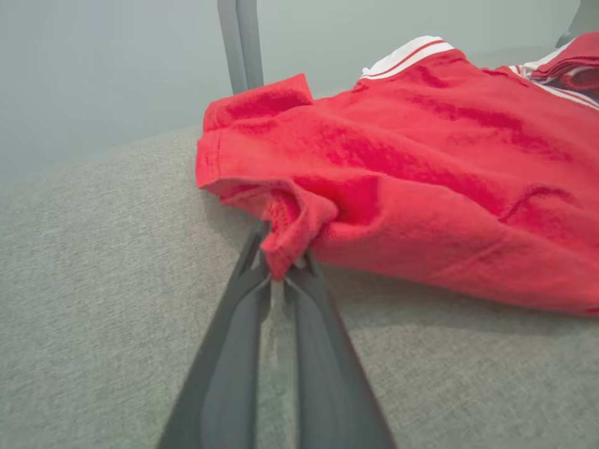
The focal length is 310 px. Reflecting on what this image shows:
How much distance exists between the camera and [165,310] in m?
0.15

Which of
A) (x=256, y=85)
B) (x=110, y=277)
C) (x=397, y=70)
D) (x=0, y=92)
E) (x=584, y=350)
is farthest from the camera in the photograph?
(x=256, y=85)

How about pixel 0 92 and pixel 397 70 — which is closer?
pixel 397 70

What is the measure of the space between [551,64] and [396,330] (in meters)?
0.34

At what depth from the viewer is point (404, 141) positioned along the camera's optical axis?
19.4cm

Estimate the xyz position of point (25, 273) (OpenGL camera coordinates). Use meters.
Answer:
(-0.162, -0.030, -0.161)

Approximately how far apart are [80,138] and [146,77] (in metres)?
0.17

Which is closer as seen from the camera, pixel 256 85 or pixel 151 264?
pixel 151 264

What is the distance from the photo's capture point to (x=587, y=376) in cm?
13.2

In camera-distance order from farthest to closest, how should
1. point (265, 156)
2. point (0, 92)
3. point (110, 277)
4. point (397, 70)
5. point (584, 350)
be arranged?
point (0, 92), point (397, 70), point (265, 156), point (110, 277), point (584, 350)

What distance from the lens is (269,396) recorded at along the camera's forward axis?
0.393 feet

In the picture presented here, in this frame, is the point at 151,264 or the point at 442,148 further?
the point at 442,148

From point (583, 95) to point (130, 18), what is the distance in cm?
58.3

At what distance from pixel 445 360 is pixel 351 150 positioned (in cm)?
12.9

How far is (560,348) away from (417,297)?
0.06m

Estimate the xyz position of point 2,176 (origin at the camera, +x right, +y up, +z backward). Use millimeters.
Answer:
(-530, 86, -472)

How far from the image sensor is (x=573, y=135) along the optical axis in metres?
0.23

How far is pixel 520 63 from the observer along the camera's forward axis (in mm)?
392

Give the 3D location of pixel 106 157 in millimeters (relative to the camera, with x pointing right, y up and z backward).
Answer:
(-180, 63, -263)

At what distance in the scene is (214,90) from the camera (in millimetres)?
566

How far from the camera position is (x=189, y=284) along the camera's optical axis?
0.16 meters

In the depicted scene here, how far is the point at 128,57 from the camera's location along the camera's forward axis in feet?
1.51

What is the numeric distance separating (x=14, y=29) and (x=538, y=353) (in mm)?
653
